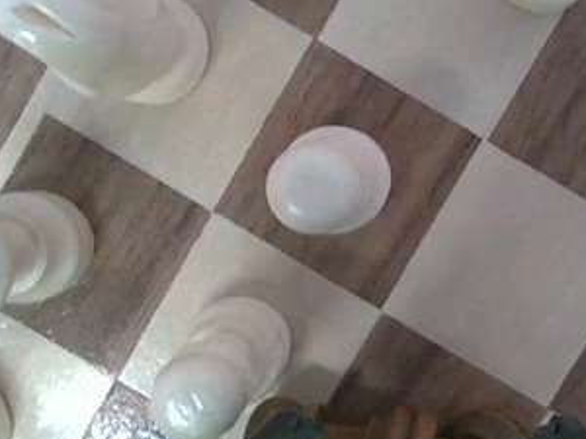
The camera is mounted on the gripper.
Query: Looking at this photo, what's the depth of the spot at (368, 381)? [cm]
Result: 11.9 cm.
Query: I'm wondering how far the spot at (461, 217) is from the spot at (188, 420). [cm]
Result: 4.8 cm.
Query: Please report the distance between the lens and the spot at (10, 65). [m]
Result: 0.124 m.
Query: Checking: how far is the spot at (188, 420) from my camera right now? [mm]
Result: 96 mm.
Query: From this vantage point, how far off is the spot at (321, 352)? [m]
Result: 0.120 m.
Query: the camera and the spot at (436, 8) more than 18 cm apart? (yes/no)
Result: No.
